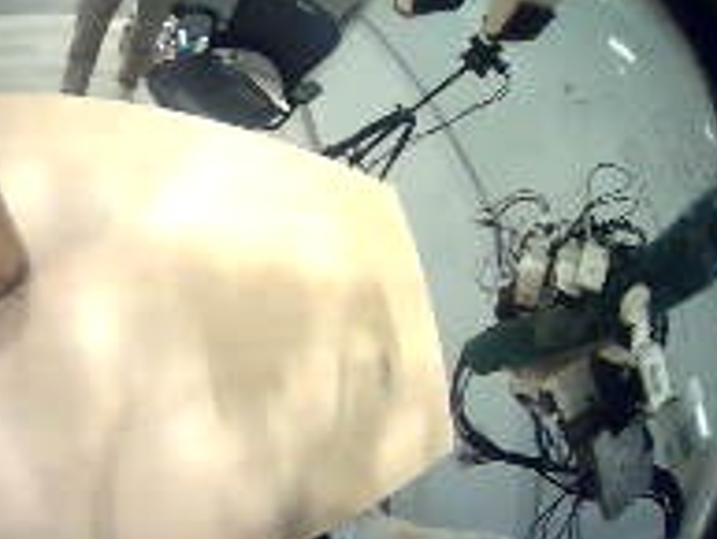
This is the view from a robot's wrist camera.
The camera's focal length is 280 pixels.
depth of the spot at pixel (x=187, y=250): 34.1cm
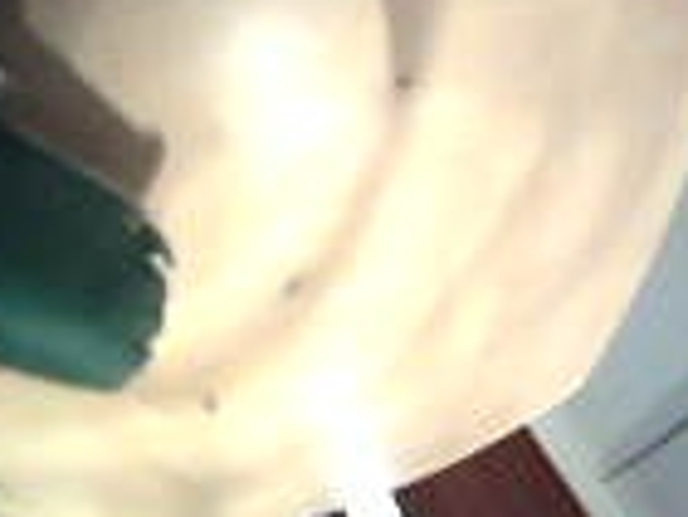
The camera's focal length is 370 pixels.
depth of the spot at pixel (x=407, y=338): 13.0cm
